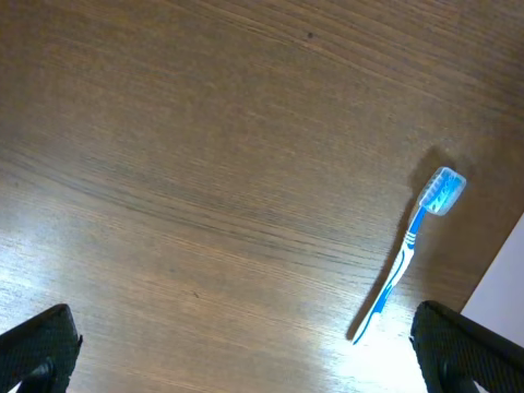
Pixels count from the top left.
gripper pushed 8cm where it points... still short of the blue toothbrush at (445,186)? yes
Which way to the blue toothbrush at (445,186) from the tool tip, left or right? right
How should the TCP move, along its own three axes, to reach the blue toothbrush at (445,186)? right by 15.5cm; down by 4.2cm; forward by 18.3cm
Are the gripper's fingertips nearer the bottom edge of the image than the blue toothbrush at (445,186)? yes
